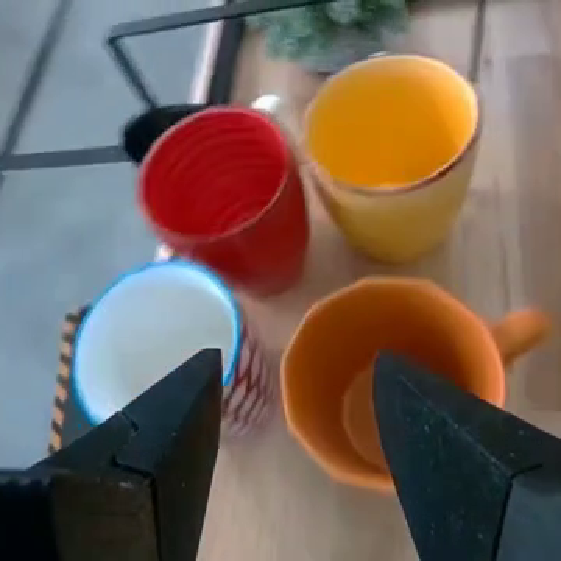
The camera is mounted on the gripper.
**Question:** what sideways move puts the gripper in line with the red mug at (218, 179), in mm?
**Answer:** left 34

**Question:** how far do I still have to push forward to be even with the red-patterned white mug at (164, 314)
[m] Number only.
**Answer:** 0.116

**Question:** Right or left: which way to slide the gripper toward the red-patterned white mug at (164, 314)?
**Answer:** left

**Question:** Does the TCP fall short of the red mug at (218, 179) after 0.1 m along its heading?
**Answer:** Yes

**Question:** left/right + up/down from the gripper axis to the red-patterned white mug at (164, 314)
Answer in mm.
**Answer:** left 54, down 36

